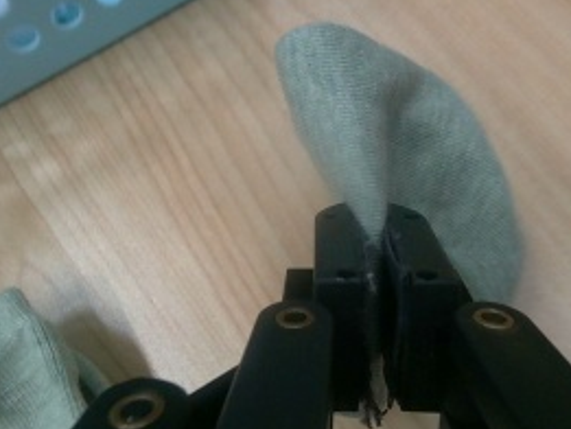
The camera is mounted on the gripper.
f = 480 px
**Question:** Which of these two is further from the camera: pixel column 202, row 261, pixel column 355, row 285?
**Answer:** pixel column 202, row 261

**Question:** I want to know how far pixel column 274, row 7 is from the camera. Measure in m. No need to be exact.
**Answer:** 0.18

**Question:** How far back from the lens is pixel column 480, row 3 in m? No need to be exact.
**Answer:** 0.17

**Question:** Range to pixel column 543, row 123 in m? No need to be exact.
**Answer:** 0.16

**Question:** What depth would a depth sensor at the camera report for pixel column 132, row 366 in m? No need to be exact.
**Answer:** 0.14

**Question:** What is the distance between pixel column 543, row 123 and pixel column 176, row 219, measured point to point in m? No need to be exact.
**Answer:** 0.13

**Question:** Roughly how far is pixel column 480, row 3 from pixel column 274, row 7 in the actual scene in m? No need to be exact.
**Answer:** 0.08

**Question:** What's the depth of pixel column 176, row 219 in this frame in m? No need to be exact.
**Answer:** 0.15

